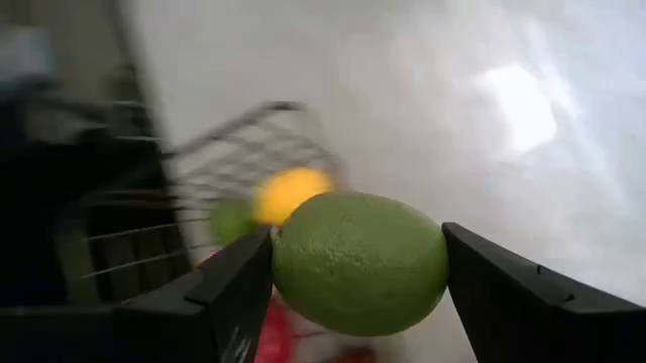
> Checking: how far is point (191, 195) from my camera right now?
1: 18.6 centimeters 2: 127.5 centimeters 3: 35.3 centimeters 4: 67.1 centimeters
3
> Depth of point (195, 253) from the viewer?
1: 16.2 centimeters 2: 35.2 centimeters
2
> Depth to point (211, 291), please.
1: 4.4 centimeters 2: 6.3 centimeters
2
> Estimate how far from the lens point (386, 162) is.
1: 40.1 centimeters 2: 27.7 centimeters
2
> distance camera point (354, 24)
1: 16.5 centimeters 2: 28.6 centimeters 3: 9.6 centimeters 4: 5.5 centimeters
2
